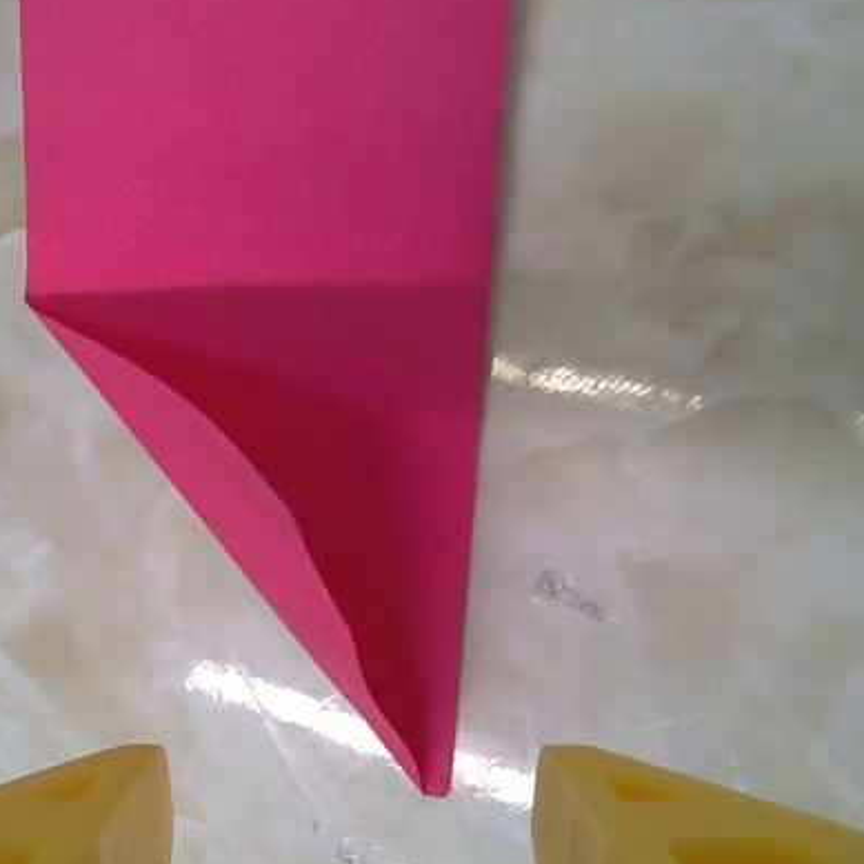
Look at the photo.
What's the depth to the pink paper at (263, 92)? 0.183 meters
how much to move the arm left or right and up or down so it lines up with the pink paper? 0.018 meters to the left, 0.062 meters up
